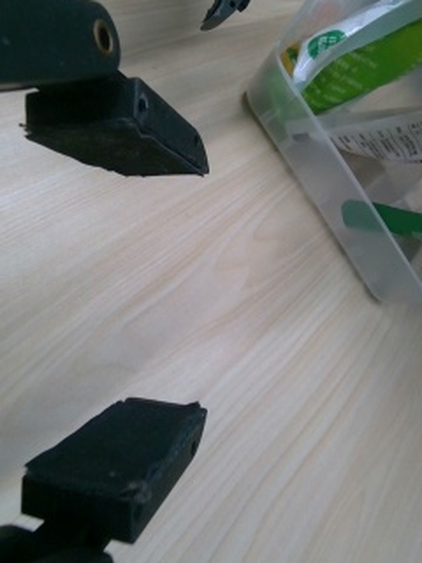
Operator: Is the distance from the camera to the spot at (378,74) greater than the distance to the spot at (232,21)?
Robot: Nope.
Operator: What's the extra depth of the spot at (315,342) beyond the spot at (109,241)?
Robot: About 63 millimeters.
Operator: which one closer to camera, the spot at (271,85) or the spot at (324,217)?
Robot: The spot at (271,85).
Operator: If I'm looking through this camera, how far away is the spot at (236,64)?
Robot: About 301 millimeters.
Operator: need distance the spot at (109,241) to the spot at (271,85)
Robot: About 160 millimeters.
